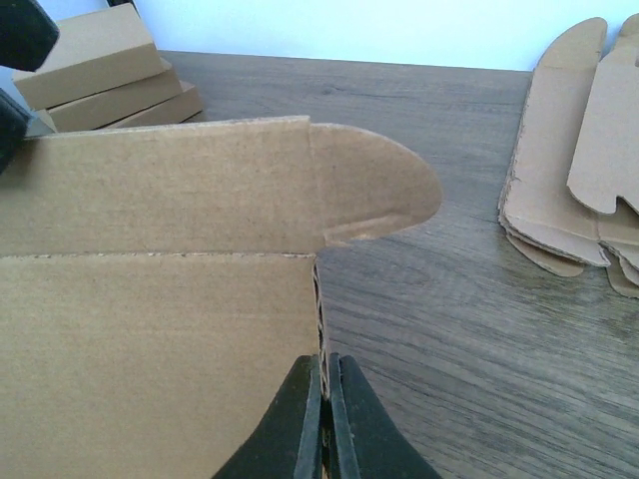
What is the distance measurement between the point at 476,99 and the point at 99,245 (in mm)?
414

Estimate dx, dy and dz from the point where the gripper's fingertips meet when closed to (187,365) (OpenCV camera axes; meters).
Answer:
(-0.035, -0.002, 0.004)

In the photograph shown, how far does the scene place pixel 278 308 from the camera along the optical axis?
0.291ft

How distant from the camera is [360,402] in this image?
6.9 cm

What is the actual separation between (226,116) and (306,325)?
41.8 centimetres

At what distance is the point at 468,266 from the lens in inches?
10.10

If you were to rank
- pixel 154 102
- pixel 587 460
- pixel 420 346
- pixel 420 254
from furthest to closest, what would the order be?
pixel 154 102
pixel 420 254
pixel 420 346
pixel 587 460

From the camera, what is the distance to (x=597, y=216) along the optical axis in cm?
25.6

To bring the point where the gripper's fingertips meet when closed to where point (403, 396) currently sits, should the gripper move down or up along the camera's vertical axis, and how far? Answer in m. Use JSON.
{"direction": "down", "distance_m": 0.048}

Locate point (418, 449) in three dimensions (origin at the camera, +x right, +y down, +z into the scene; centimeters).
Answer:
(4.8, 10.1, 18.5)

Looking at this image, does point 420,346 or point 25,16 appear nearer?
point 25,16

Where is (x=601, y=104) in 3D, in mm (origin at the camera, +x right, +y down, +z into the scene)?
(233, -111, 317)

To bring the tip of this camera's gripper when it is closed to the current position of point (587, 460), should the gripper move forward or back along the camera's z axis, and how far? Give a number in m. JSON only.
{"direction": "forward", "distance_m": 0.077}

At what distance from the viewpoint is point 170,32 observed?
671 millimetres

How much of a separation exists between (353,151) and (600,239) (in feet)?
0.821

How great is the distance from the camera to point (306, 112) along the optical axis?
1.435ft

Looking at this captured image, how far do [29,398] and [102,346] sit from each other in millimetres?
41

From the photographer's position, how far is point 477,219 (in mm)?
285

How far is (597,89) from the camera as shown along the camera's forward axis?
1.094 ft

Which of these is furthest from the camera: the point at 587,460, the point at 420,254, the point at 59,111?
the point at 59,111

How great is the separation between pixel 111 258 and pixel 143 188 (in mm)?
22

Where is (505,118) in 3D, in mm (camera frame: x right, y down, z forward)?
(182, -117, 374)

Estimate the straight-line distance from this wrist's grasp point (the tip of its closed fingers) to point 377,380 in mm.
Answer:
128

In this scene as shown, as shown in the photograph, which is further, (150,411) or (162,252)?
(150,411)

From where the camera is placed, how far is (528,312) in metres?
0.227
